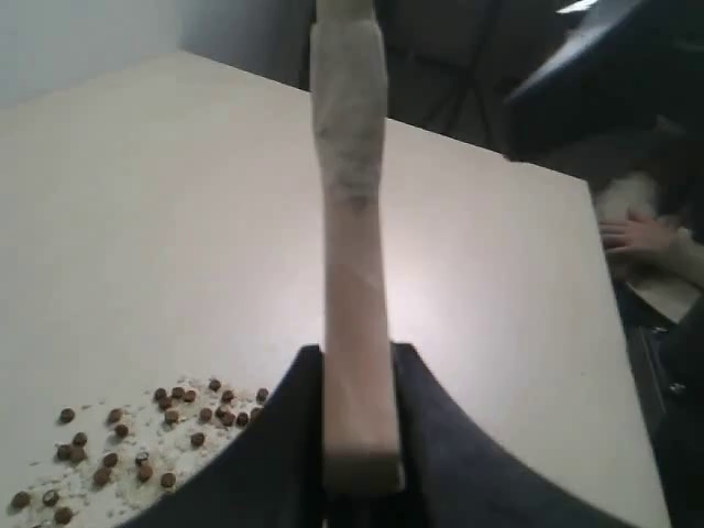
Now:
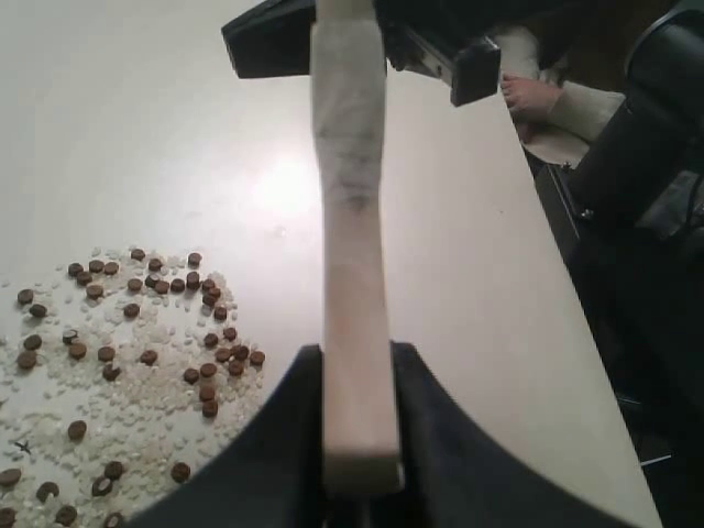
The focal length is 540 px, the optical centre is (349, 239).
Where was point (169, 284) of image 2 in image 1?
[235, 417]
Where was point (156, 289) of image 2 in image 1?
[223, 421]
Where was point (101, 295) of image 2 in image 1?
[176, 421]
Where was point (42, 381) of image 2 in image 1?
[110, 498]
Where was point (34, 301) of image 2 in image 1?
[120, 421]
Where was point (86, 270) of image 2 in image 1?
[168, 395]
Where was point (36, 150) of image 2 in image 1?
[153, 281]
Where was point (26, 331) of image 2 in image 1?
[108, 448]
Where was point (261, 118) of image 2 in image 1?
hidden
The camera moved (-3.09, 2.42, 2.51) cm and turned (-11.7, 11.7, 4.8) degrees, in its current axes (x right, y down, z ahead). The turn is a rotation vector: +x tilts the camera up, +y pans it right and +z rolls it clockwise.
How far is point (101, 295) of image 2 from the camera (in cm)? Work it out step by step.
Match in image 1: (176, 421)
Lens distortion: small
Without the rotation = (176, 421) rotated by (11.7, -11.7, -4.8) degrees = (69, 333)
Disparity in y = 333 - 295 = 38 px
Pixels from centre = 333 - 239 = 94 px
Depth = (focal length * move down - pixels from centre * move ahead) / disparity = (540 * 2.42 - 94 * 2.51) / 38 = (1306.8 - 235.94) / 38 = 1070.86 / 38 = 28.2 cm
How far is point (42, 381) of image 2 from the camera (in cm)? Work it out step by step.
Match in image 1: (110, 498)
Lens distortion: small
Without the rotation = (110, 498) rotated by (11.7, -11.7, -4.8) degrees = (10, 417)
Disparity in y = 417 - 381 = 36 px
Pixels from centre = 417 - 239 = 178 px
Depth = (focal length * move down - pixels from centre * move ahead) / disparity = (540 * 2.42 - 178 * 2.51) / 36 = (1306.8 - 446.78) / 36 = 860.02 / 36 = 23.9 cm
